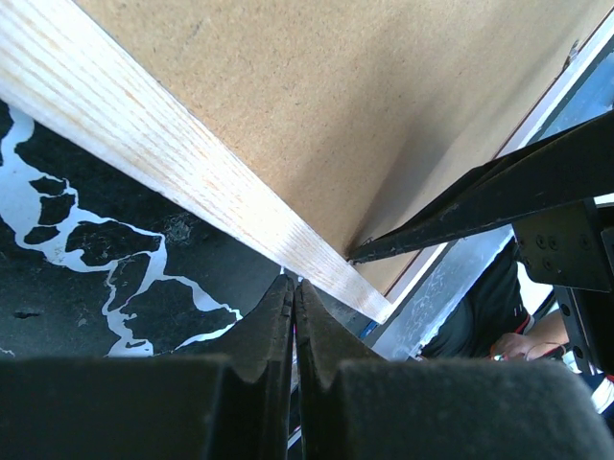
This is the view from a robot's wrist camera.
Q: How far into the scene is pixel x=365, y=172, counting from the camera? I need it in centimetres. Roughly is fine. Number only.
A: 16
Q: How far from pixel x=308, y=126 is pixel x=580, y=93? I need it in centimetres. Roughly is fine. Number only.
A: 48
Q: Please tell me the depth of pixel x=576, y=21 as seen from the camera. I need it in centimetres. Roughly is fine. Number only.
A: 26
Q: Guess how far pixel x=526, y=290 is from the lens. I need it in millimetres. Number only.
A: 1108
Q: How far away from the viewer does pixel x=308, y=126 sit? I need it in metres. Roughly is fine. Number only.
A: 0.12
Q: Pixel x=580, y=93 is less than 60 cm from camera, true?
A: Yes.
